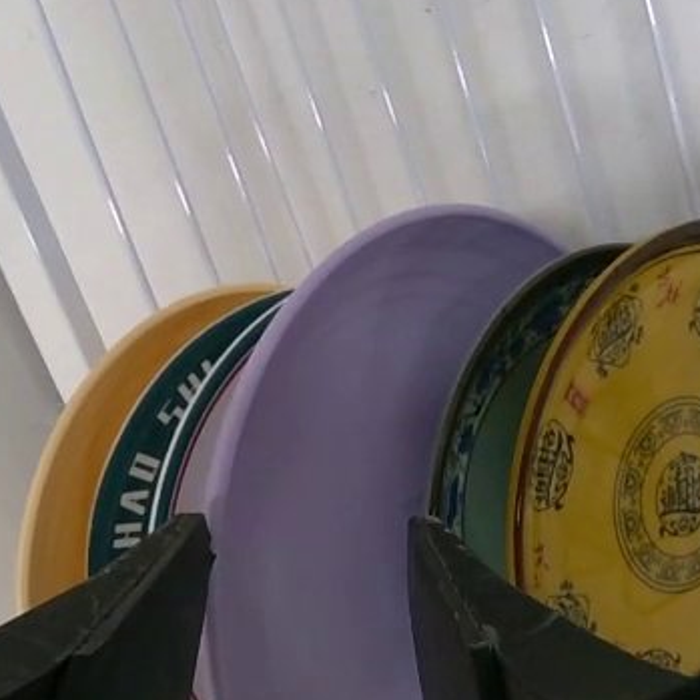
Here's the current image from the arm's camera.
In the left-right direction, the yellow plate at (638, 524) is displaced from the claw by 8.7 cm to the right.
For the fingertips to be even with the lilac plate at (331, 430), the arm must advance 3.6 cm.
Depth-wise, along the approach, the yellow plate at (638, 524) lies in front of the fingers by 3.4 cm.
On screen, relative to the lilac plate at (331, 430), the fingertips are lower.
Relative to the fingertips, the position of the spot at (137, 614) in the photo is lower.
